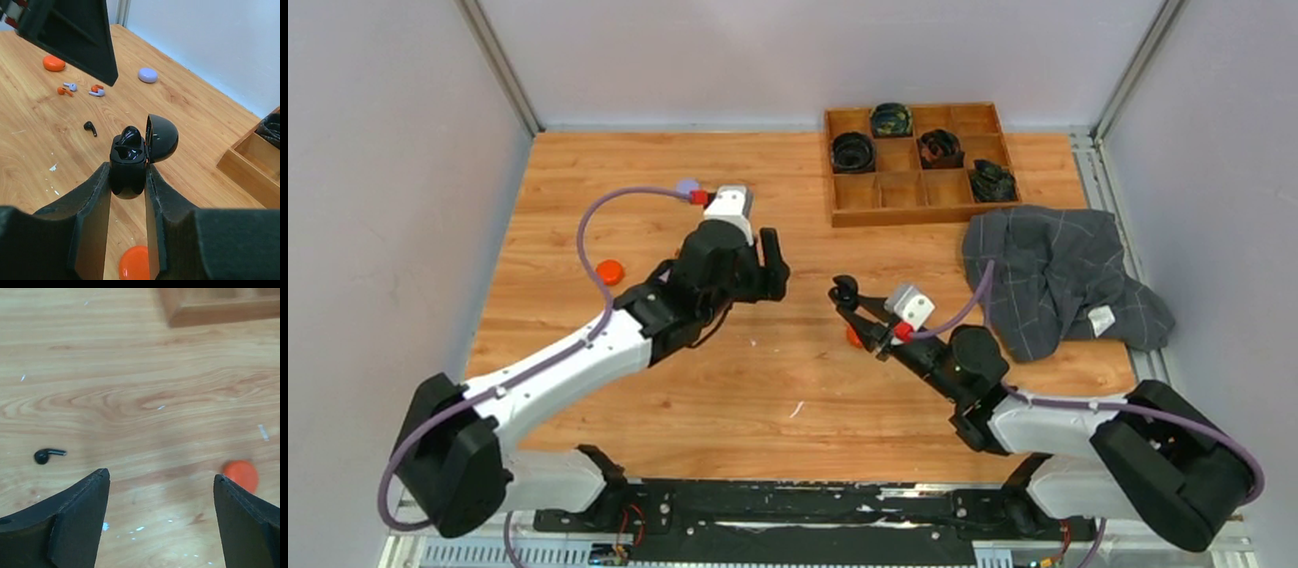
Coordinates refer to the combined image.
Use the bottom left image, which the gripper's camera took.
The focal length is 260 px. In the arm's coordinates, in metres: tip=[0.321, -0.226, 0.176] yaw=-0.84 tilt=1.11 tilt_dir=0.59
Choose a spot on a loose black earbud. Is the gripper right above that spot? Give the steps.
Loose black earbud: at (43, 456)
Going straight down, the gripper lands at: (122, 490)
Offset right in the image ≈ -0.088 m
Offset up in the image ≈ 0.032 m
Image right, in the arm's axes = (cos(yaw), sin(yaw)) = (cos(-0.84), sin(-0.84)) = (0.667, -0.745)
Image up, in the arm's axes = (-sin(yaw), cos(yaw)) = (0.745, 0.667)
Move = offset right · image right + offset up · image up = -0.088 · (0.667, -0.745) + 0.032 · (0.745, 0.667) = (-0.035, 0.087) m
Goal = tip + move = (0.321, -0.226) + (-0.035, 0.087) = (0.286, -0.139) m
Distance to move = √((-0.035)² + 0.087²) = 0.094 m
Lined up (within 0.02 m)? 0.094 ≥ 0.02, so no
